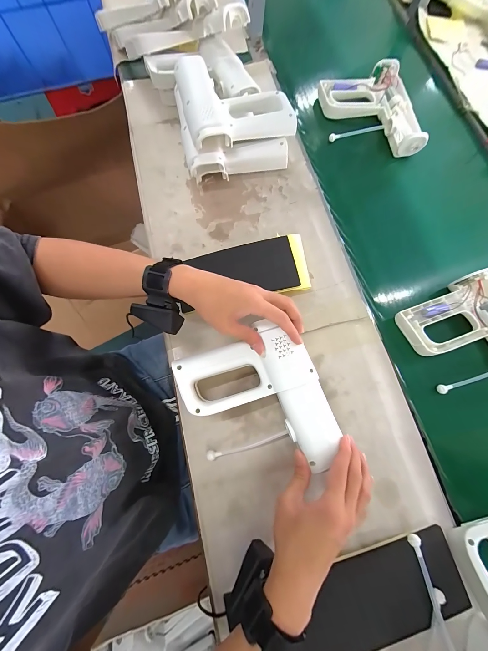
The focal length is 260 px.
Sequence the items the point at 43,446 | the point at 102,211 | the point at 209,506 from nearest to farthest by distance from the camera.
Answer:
the point at 43,446
the point at 209,506
the point at 102,211

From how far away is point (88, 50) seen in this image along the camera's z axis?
884 mm

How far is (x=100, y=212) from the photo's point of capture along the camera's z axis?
120.3 centimetres

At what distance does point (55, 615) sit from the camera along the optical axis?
0.641 feet

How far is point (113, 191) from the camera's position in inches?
45.13

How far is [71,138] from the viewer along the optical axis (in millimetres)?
863

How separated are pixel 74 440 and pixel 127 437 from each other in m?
0.099

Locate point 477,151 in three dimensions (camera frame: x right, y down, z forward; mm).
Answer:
(538, -400, 591)

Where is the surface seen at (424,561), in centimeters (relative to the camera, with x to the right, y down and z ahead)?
(23.0, 30.2, 32.8)

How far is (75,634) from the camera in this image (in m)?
0.279

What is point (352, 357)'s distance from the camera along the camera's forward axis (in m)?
0.412

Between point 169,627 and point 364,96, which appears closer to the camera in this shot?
point 364,96

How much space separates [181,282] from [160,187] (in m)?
0.290

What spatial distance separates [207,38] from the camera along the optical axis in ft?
1.707

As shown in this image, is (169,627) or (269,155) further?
(169,627)

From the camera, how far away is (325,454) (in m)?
0.318

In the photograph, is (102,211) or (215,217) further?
(102,211)

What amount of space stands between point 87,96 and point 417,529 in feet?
5.205

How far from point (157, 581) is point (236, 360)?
2.545ft

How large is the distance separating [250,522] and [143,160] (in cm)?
65.5

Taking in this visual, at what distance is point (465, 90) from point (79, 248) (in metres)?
0.889

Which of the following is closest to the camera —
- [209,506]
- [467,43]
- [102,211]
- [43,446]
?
[43,446]

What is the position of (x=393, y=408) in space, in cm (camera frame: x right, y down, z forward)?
(23.1, 12.8, 39.5)
